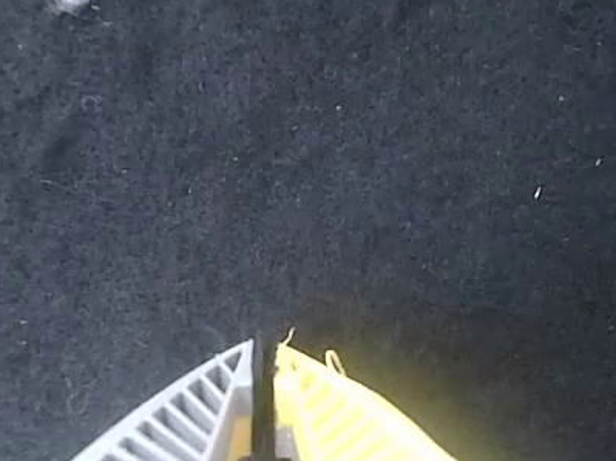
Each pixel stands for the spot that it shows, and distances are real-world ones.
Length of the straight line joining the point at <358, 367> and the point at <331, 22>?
7.1 cm
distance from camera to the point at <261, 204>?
14.4 cm
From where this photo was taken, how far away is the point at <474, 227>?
14.0 cm
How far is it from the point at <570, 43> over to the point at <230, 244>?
8.0 cm
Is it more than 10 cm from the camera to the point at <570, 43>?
yes
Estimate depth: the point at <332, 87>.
14.6 cm
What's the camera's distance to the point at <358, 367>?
13.9 cm
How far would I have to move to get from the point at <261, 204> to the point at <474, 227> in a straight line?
4.3 cm
